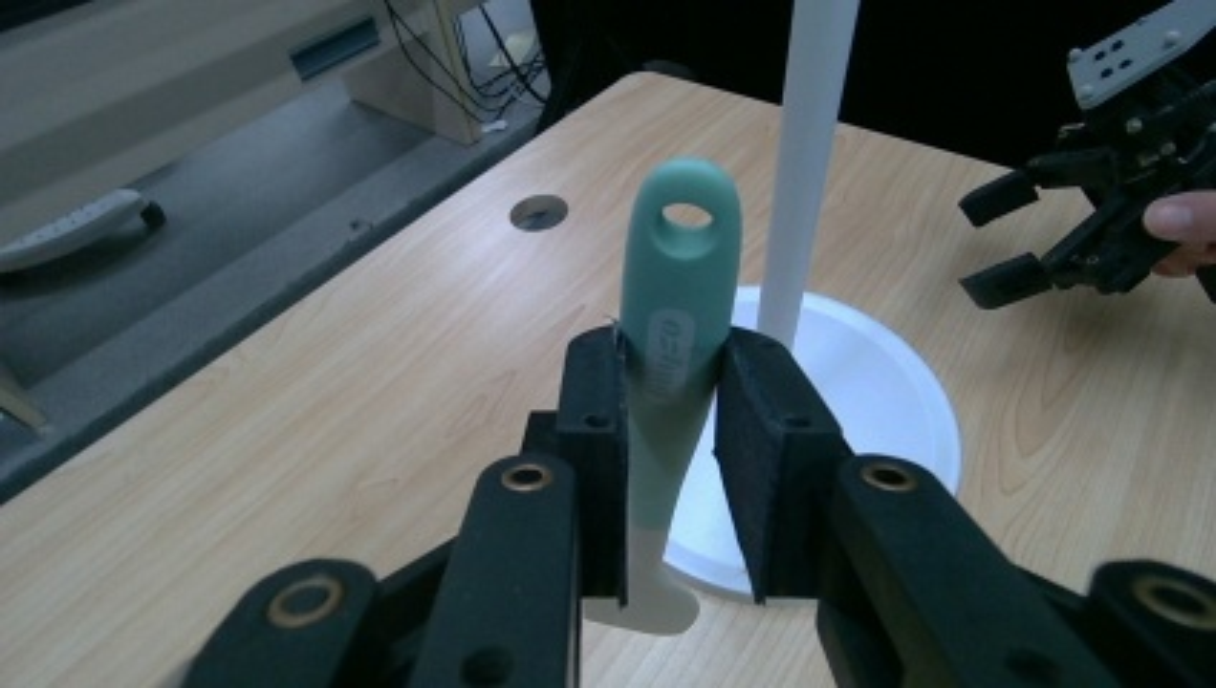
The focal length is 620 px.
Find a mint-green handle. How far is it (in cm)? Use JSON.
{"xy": [681, 259], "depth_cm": 9.2}
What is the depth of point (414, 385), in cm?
40.7
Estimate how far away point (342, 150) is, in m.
1.752
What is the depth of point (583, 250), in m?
0.479
